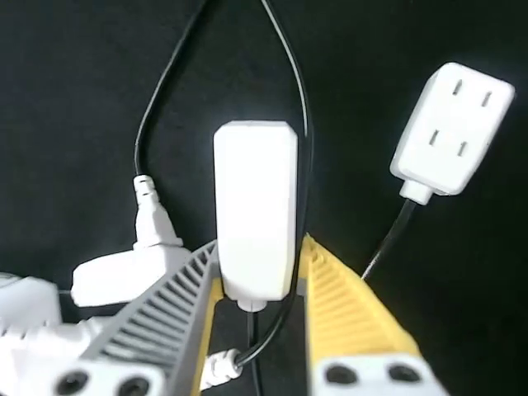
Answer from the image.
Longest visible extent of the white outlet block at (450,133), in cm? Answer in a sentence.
The length of the white outlet block at (450,133) is about 5.8 centimeters.
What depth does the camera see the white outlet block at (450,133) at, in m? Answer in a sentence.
From where the picture was taken, the white outlet block at (450,133) is about 0.155 meters away.
